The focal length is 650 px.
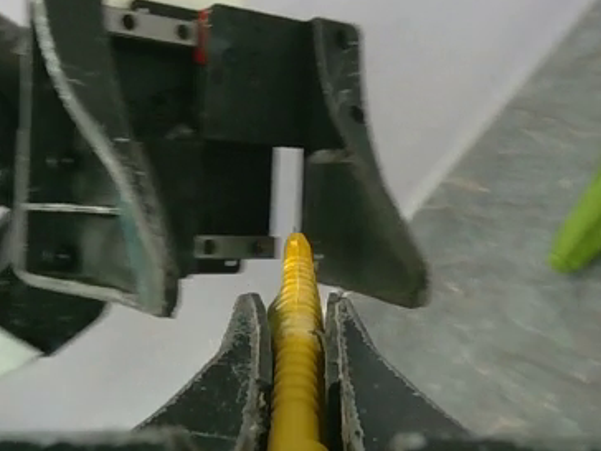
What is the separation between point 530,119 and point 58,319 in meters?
0.56

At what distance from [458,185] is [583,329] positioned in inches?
9.87

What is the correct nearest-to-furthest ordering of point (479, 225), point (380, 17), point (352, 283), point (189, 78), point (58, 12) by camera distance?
point (58, 12), point (352, 283), point (189, 78), point (479, 225), point (380, 17)

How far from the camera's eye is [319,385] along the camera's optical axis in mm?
108

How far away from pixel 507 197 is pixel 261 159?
470 mm

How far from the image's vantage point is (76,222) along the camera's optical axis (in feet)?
0.66

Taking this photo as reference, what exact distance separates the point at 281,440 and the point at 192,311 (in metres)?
0.74

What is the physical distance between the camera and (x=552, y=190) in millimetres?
631

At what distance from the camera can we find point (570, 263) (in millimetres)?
545

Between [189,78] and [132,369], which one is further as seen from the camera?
[132,369]

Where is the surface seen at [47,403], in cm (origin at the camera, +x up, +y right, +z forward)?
(-22.0, -31.2, 79.3)

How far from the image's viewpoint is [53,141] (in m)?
0.20

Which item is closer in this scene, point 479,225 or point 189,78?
point 189,78

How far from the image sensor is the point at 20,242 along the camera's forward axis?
0.650ft

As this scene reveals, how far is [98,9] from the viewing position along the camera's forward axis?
0.20 metres

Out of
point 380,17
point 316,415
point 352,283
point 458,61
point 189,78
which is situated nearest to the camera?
point 316,415

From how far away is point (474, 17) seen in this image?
30.31 inches

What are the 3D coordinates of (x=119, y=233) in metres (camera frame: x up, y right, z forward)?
(-0.002, -0.050, 0.178)

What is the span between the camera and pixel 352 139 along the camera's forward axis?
0.743ft

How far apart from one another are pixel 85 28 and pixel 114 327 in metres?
0.63

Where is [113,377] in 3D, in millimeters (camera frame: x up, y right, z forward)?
(-191, -235, 811)

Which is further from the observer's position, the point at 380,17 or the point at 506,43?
the point at 506,43

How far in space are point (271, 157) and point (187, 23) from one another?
6.2cm
